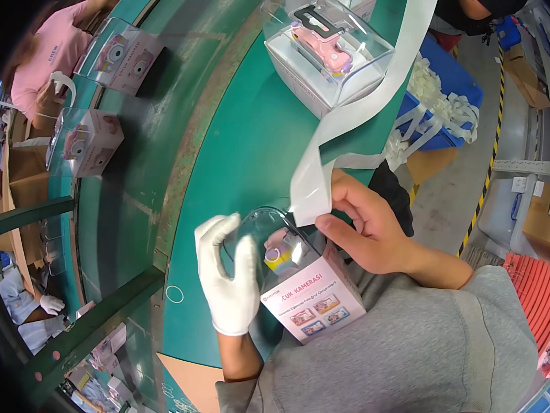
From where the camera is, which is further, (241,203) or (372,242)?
(241,203)

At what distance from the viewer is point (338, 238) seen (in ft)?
0.643

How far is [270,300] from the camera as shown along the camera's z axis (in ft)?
0.771

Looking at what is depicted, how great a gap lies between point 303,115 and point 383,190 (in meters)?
0.230

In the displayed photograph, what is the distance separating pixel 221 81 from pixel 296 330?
16.86 inches

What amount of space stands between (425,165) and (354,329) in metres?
1.197

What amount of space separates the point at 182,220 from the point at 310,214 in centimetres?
29.7

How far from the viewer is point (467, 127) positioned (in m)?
0.613

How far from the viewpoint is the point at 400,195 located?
1.380 feet

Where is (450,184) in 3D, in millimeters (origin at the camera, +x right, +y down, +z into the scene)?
(1100, -155, 993)

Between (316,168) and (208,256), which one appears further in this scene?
(208,256)

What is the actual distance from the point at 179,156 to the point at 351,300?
38.0 centimetres

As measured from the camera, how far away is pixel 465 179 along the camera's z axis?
3.182ft

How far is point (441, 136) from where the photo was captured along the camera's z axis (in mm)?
653

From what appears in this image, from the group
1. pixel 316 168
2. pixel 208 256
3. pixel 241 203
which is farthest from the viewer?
pixel 241 203

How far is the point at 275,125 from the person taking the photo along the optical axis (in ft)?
1.125

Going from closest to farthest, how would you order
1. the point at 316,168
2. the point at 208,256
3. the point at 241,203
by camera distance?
the point at 316,168 → the point at 208,256 → the point at 241,203

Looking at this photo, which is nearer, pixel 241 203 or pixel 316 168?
pixel 316 168

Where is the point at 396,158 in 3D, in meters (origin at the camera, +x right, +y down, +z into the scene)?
(0.624, -0.255, 0.952)

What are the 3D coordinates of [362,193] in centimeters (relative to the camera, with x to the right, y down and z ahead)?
(8.0, -1.2, 18.2)

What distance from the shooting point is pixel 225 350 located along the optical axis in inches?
9.70

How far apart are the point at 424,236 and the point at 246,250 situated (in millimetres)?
1274

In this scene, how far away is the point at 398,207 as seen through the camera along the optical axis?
40.3 centimetres
